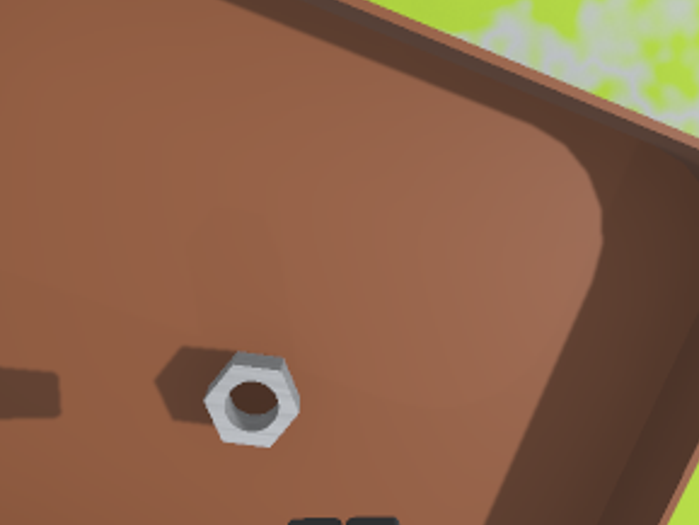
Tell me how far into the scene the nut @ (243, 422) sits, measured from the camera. 7.3 inches.
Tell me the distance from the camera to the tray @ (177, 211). 7.2 inches.
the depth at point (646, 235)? 7.4 inches.
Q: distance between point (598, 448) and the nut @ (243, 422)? 3.6 inches.
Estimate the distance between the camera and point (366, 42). 6.9 inches.
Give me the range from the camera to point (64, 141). 7.0 inches.
